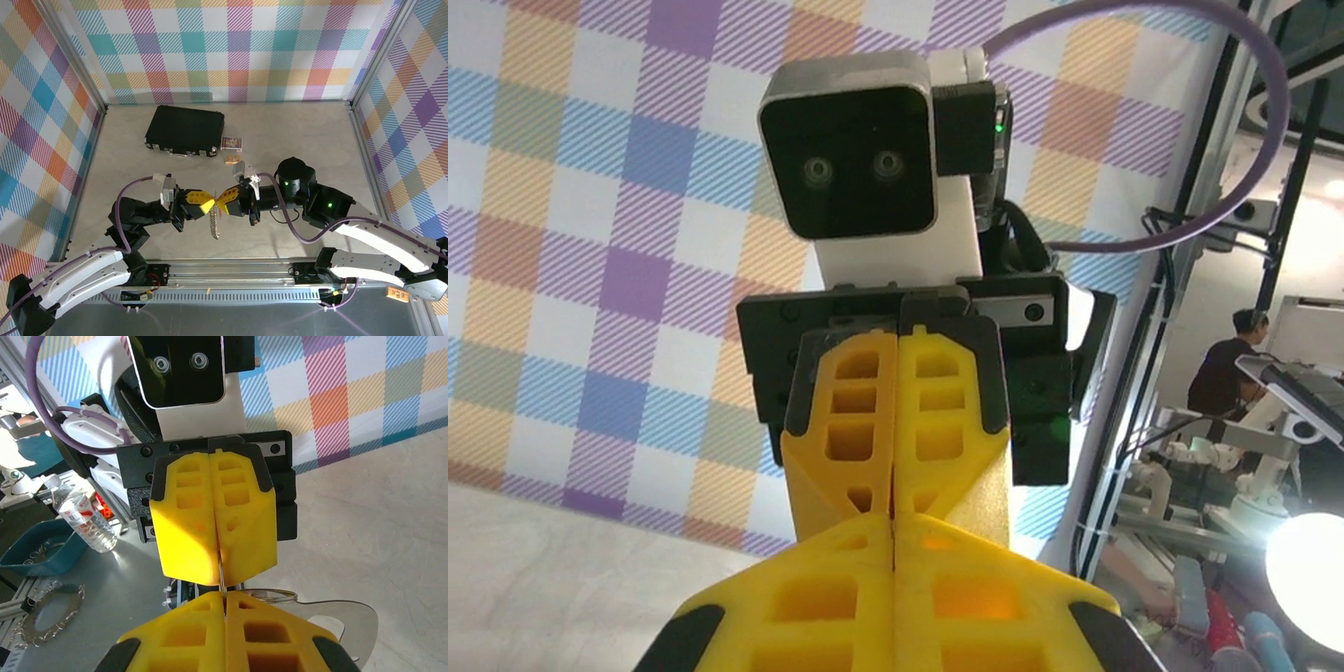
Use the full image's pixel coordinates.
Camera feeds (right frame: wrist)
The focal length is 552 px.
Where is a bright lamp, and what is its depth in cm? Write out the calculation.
Pixel: (1305, 559)
Opposite edges: (1303, 513), (1303, 633)
Size in the image = 633 - 513 = 120 px
True size: about 11.7 cm
Distance from the camera = focal length * true size / size in the image = 552 * 11.7 / 120 = 53.8 cm
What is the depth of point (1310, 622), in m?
0.549
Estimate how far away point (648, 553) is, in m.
0.657
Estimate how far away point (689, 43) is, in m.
0.698
